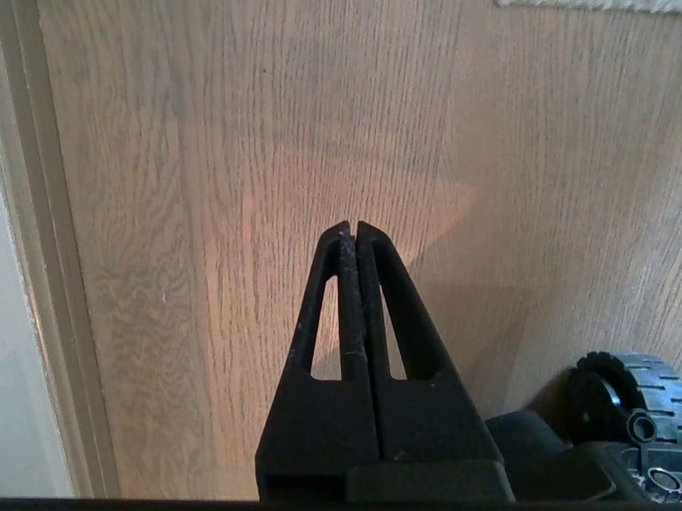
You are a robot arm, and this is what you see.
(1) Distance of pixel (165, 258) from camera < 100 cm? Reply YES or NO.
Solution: YES.
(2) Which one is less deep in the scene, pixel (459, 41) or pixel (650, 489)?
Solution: pixel (650, 489)
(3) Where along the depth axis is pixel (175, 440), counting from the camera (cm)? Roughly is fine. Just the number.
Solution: 59
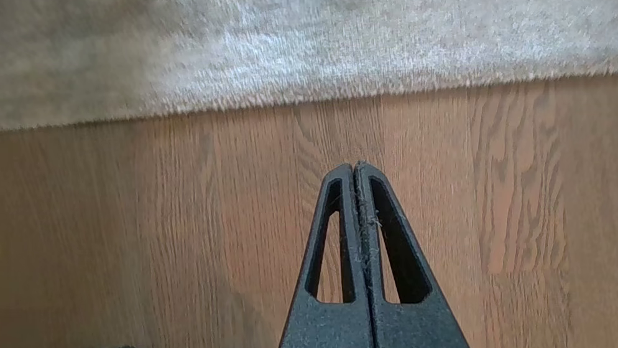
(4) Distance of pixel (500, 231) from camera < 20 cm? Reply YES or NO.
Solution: NO.
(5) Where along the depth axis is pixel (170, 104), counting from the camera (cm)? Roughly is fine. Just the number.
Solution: 59
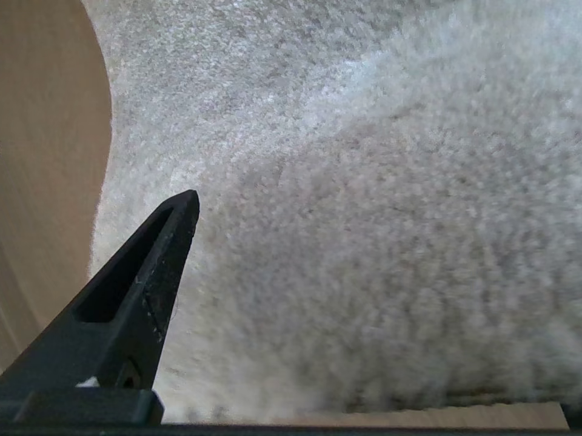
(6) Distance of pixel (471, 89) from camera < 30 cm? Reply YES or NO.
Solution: YES.
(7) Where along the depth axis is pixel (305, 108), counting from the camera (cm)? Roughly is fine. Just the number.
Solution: 16
